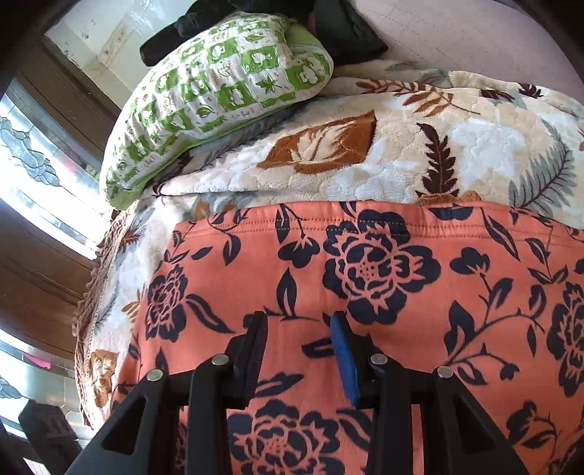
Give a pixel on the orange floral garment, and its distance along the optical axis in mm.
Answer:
[365, 263], 135 mm

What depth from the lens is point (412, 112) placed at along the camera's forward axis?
0.663 ft

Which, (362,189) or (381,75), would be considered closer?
(362,189)

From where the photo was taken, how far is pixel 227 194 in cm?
26.0

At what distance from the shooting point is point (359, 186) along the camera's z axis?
0.180 meters

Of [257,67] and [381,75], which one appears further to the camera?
[381,75]

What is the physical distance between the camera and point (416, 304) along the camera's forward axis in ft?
0.368

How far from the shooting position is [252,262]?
0.529ft

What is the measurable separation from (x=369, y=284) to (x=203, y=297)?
4.65 inches

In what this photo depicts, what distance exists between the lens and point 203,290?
0.160 metres

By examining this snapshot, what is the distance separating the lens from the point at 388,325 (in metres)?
0.114

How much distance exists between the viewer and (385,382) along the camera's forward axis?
0.065 metres

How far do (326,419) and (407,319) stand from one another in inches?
2.78

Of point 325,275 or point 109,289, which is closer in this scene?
point 325,275

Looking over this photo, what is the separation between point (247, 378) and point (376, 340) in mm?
76

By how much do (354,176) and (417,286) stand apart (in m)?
0.111

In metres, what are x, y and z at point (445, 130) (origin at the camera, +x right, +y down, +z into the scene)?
(0.153, -0.131, 0.165)

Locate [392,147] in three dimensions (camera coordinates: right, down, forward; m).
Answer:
(0.093, -0.107, 0.185)
